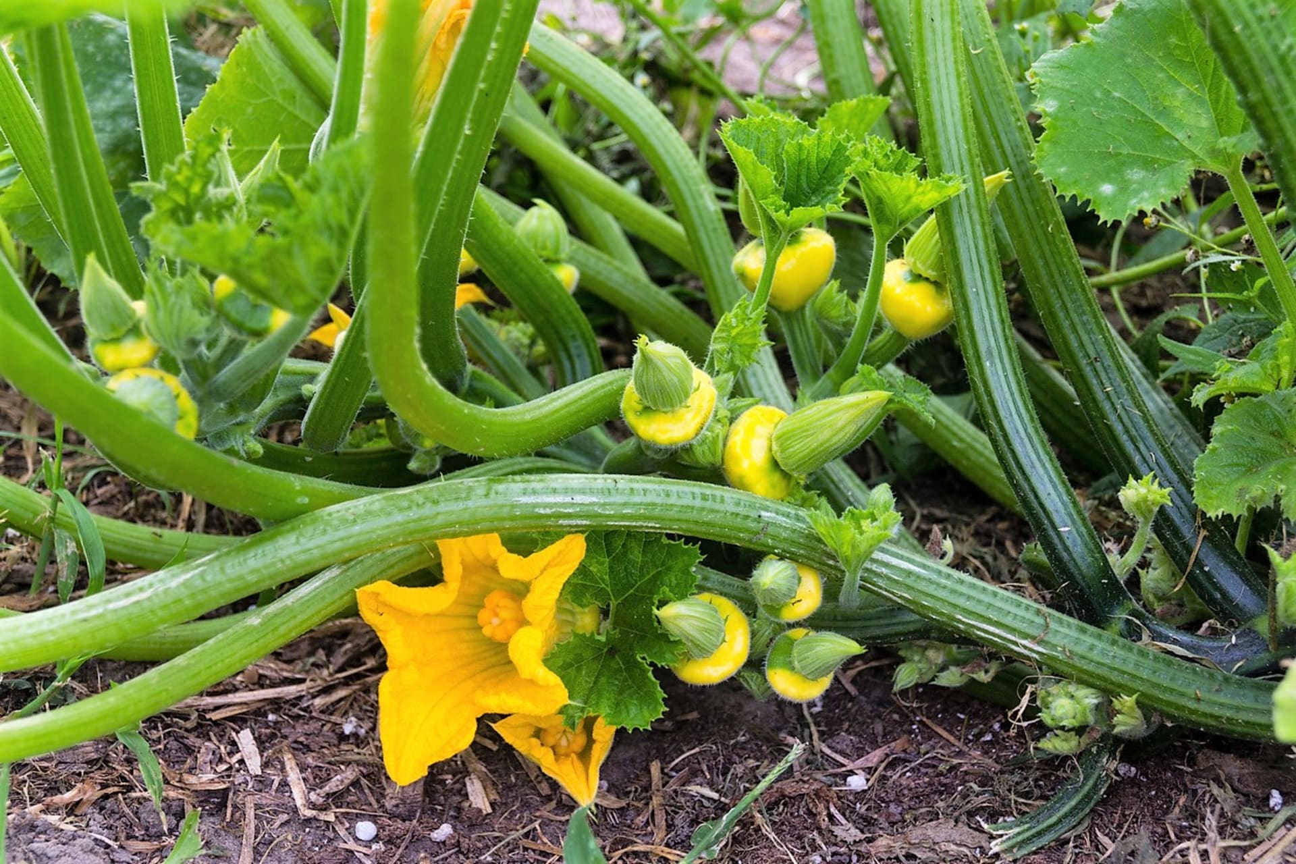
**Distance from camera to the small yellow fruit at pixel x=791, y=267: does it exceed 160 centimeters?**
No

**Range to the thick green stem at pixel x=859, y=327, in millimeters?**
I'd say 735 millimeters.

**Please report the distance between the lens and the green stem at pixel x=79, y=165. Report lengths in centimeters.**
Somewhere near 62.4 centimeters.

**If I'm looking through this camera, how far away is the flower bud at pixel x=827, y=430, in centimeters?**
That's 69.6 centimeters.

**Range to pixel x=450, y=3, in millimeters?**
Around 685 millimeters.

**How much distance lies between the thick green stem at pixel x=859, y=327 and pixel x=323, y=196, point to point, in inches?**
10.4 inches or so.

